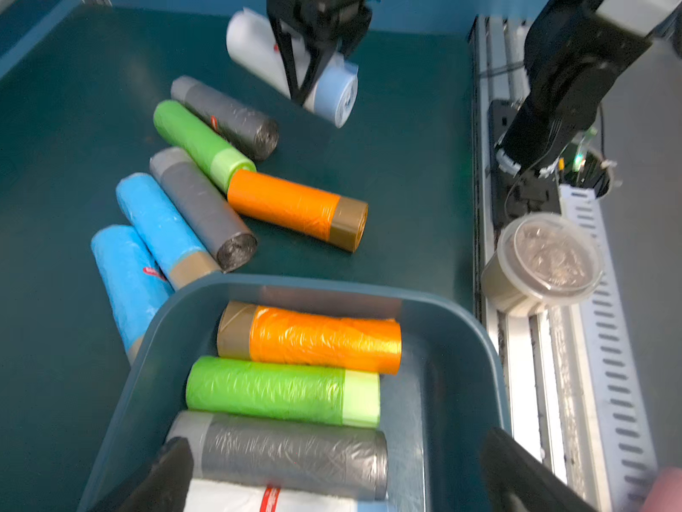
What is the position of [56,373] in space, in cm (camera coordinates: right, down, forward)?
(-25.7, 9.9, 24.3)

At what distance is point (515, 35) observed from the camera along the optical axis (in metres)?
0.488

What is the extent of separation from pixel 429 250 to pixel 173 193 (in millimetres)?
277

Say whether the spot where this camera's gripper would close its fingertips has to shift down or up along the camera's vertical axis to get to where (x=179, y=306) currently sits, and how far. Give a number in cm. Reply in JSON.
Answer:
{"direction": "up", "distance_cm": 2.1}

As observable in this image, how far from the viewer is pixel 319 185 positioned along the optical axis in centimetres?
34.8

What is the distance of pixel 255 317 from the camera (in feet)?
0.751

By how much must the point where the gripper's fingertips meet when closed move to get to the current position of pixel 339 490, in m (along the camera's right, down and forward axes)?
(0.002, 0.089, 0.089)

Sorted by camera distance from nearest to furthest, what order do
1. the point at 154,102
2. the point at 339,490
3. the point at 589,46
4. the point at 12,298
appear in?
the point at 339,490 < the point at 589,46 < the point at 12,298 < the point at 154,102

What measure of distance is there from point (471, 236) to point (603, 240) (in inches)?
5.76

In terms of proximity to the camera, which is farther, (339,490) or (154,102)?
(154,102)

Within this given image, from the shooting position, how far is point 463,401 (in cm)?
21.6

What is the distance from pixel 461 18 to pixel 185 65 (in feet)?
1.486

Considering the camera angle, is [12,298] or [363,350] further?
[12,298]

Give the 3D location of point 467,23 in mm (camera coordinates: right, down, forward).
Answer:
(210, -361, 508)

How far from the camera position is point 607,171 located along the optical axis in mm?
370

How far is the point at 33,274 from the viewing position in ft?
0.936

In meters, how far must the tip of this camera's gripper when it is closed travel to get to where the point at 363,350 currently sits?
0.131

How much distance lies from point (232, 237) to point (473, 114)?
363 millimetres

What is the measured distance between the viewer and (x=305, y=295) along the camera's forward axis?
8.77 inches

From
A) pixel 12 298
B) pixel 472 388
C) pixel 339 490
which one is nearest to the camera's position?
pixel 339 490

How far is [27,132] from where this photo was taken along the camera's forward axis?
379 mm

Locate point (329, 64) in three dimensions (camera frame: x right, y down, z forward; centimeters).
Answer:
(-1.3, -18.1, 30.2)

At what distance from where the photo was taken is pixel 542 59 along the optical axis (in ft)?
0.889

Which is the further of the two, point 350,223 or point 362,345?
point 350,223

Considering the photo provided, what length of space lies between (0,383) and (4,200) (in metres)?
0.211

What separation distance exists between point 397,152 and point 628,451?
0.349m

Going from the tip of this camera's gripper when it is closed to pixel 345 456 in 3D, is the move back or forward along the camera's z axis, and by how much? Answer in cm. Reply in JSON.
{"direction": "forward", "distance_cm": 9.6}
